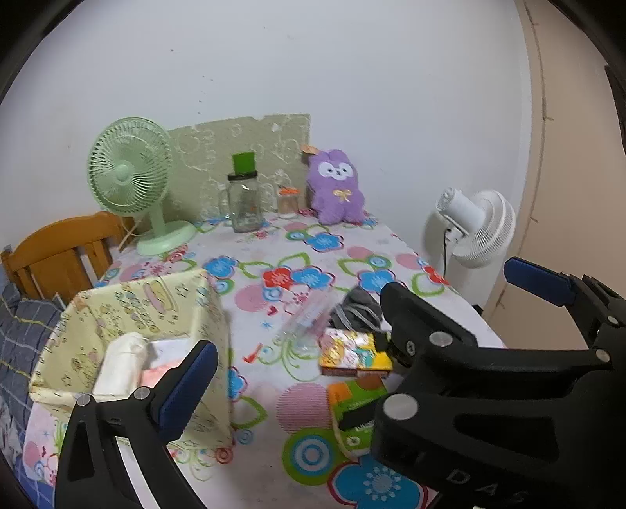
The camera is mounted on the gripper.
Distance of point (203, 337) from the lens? ~16.5 cm.
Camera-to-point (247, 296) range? ~34.8 cm.
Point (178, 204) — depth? ~59.7 cm.
